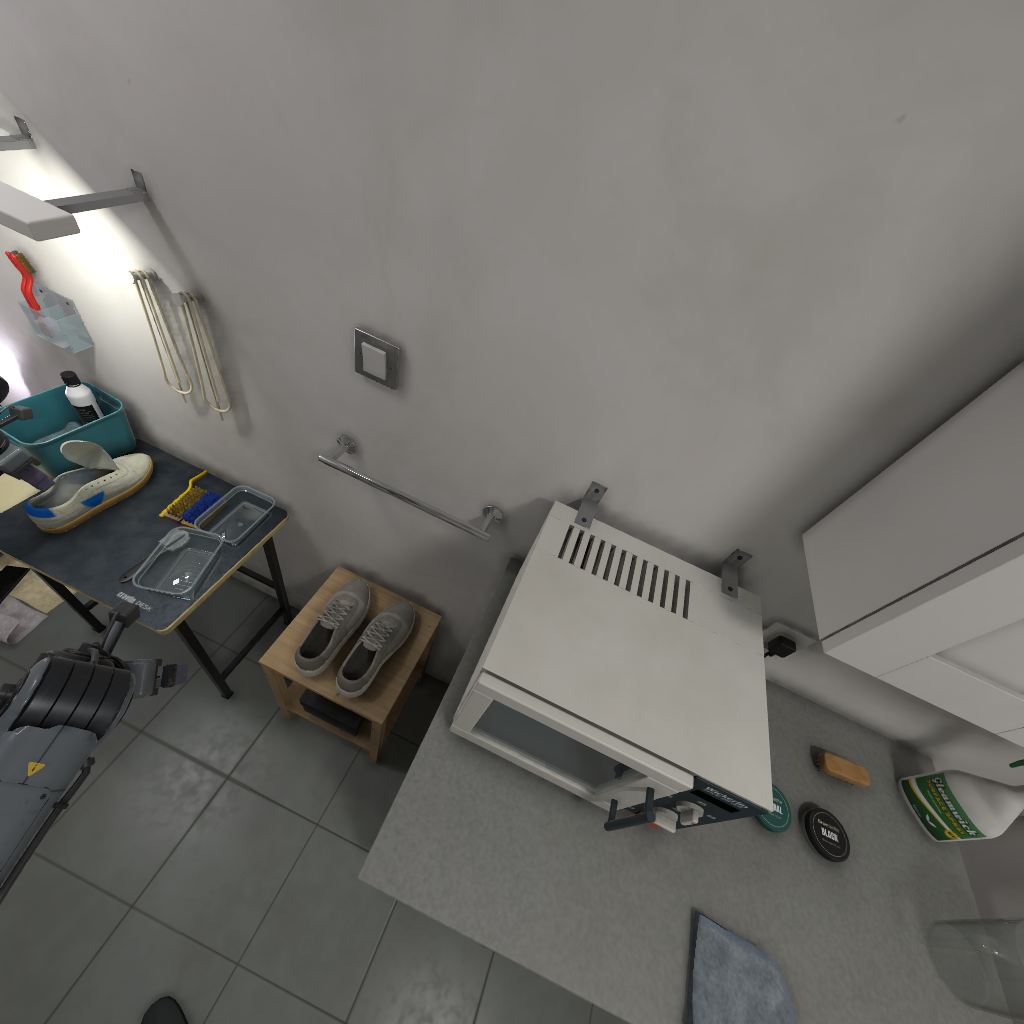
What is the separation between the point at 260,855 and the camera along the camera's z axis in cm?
122.1

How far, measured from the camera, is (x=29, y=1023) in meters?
0.955

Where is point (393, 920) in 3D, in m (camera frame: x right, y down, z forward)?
(-0.332, 1.144, 1.208)

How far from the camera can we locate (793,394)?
56.7 centimetres

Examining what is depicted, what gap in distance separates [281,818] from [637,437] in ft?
4.867

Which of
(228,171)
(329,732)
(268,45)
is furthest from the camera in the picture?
(329,732)

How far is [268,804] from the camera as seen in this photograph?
4.248 feet

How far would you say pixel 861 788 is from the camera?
2.814 ft

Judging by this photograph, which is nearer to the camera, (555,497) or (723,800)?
(723,800)

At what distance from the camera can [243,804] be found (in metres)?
1.280

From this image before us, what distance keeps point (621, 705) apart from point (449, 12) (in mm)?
806

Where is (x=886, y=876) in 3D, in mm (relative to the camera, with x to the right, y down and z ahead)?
(664, 646, 764)

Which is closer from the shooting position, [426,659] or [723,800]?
[723,800]

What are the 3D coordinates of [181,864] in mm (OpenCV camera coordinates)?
(-896, 956, 1169)

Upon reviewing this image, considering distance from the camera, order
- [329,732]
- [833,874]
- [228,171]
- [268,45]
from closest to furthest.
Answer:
[268,45], [228,171], [833,874], [329,732]

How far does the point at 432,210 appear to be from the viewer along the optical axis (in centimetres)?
57.3

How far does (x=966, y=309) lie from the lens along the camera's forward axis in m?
0.455

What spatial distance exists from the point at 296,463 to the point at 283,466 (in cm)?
5.4

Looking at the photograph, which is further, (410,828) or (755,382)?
(410,828)

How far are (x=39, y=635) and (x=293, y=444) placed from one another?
1245 mm

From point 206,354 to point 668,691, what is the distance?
104.1cm

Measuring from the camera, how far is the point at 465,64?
1.529ft

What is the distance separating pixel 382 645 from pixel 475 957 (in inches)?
37.00
